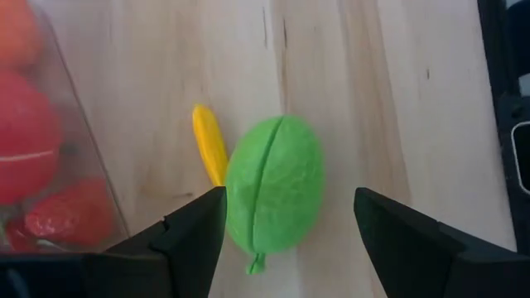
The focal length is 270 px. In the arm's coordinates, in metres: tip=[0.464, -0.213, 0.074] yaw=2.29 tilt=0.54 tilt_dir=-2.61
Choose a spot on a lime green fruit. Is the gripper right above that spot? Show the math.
Lime green fruit: pixel (275, 184)
Going straight down, the gripper lands at: (288, 198)
Offset right in the picture ≈ -0.007 m
Offset up in the picture ≈ 0.006 m
Picture right, in the arm's axes = (cos(yaw), sin(yaw)) = (cos(2.29), sin(2.29)) = (-0.659, 0.752)
Picture up, in the arm's axes = (-sin(yaw), cos(yaw)) = (-0.752, -0.659)
Move = offset right × picture right + offset up × picture up = -0.007 × (-0.659, 0.752) + 0.006 × (-0.752, -0.659) = (0.000, -0.009) m
New position = tip + move = (0.464, -0.213) + (0.000, -0.009) = (0.464, -0.222) m
Distance to move = √(0.000² + (-0.009)²) = 0.009 m
Lined up (within 0.02 m)? 0.009 < 0.02, so yes
